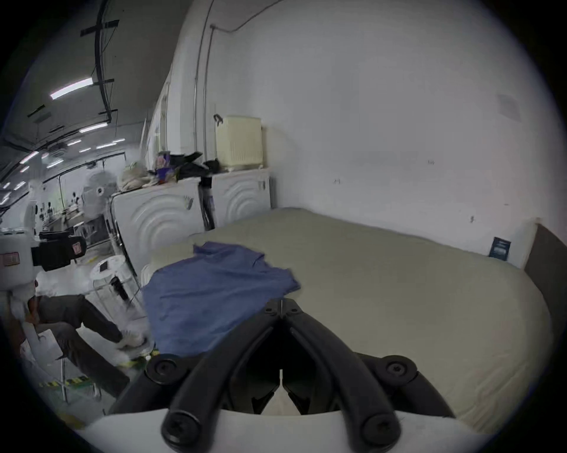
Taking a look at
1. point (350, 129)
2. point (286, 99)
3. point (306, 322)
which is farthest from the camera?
point (286, 99)

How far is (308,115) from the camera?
112.8 cm

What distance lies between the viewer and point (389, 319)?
34.0 centimetres

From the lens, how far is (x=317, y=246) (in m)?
0.751

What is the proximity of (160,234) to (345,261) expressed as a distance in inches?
39.87

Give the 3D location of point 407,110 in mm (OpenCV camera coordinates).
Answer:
(746, -699, 662)

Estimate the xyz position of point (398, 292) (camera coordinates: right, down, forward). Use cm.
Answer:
(36.5, 20.9, 42.6)

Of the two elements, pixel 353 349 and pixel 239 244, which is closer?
pixel 353 349

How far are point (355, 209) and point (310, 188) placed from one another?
16.07 inches

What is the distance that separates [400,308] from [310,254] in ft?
1.331

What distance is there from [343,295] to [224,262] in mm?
457

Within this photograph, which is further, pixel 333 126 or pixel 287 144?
pixel 287 144

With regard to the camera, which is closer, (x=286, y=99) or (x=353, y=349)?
(x=353, y=349)

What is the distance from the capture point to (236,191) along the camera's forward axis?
1211 mm

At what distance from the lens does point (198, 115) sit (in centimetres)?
154.3

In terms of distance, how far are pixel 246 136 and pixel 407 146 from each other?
124.6cm

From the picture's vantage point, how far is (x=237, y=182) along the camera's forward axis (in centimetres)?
120.5

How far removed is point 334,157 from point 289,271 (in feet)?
3.012

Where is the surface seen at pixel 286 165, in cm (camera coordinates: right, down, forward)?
(2.1, -54.9, 143.9)

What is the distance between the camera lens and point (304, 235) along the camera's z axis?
0.872 m

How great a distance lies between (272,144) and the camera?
4.820 ft

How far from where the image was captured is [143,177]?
2.685ft

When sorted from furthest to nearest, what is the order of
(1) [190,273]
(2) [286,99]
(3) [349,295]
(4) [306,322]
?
(2) [286,99] > (1) [190,273] > (3) [349,295] > (4) [306,322]
